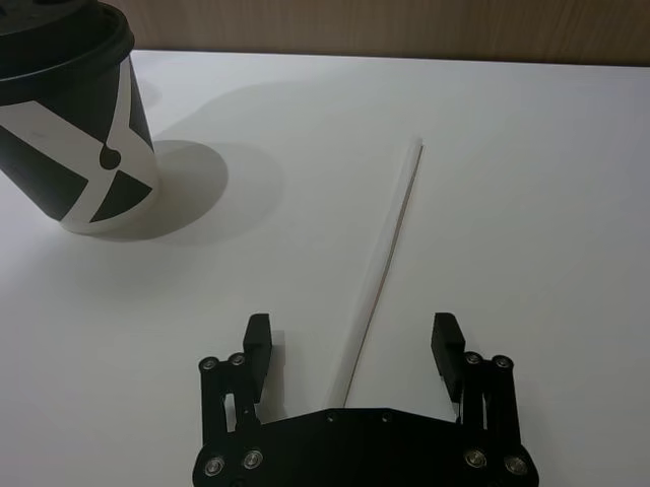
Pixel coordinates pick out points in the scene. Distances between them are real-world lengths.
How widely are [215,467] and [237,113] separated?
26.5 centimetres

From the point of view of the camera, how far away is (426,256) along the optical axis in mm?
215

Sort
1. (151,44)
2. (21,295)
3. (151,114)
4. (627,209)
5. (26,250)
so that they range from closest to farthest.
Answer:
1. (21,295)
2. (26,250)
3. (627,209)
4. (151,114)
5. (151,44)

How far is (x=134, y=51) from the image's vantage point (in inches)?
15.10

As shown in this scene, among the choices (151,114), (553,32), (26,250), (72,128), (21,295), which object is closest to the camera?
(72,128)

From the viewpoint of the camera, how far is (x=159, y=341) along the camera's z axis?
0.18m

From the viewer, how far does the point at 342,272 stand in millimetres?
206

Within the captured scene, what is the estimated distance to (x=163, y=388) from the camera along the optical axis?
166 mm

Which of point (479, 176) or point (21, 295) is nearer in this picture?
point (21, 295)

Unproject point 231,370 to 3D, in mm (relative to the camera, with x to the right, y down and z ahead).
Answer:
(-35, 47, 147)

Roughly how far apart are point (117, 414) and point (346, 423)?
10.3 cm

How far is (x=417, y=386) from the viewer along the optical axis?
16.7cm

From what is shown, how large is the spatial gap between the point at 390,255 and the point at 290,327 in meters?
0.07

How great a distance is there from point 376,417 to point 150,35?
405mm

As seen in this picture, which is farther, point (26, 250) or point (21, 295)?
point (26, 250)

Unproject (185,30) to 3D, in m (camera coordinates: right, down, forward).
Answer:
(-0.133, -0.200, 0.371)

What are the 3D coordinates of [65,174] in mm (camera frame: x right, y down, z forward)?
(-123, -33, 187)

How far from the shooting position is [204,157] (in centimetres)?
27.2

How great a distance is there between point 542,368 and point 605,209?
0.12 m

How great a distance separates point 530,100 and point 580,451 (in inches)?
10.51

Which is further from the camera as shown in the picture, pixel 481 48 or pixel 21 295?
pixel 481 48

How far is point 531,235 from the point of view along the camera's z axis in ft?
0.73

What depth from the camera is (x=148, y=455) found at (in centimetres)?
14.9
